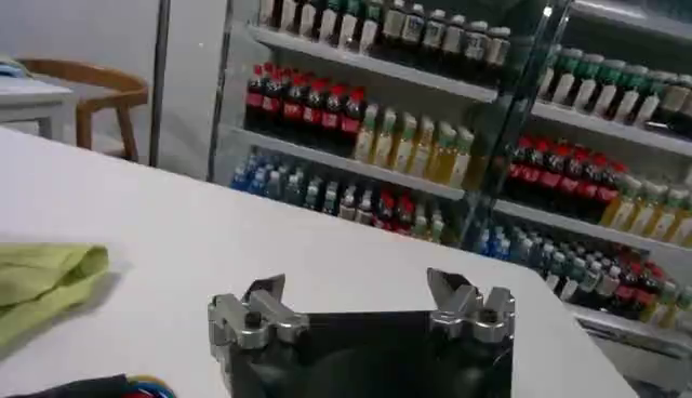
Using depth, how far is point column 375, row 161 from point column 452, row 239 in feet? Just the number. Answer: 1.4
How far from the camera would you say point column 611, row 242 is in feet? Just the number. Answer: 5.1
What's the depth of point column 375, row 161 in this frame in feet? Just the number. Answer: 4.4
How far is point column 613, row 128 from me, looking through this camera in feet? Just the number. Answer: 4.0
Please report the distance between the lens and point column 11, row 234. Measure in feet. Just the number. Answer: 1.2
At what distance from the camera does point column 96, row 115 appear in feet? Just the number. Answer: 6.4
Taking depth into account, what's the distance between point column 613, row 128 and point column 11, row 234 in feet? Just the number. Answer: 5.1
Tell me how far into the scene point column 465, row 136 sits, measured from the camera. Measure in feet. Just the number. Answer: 4.2
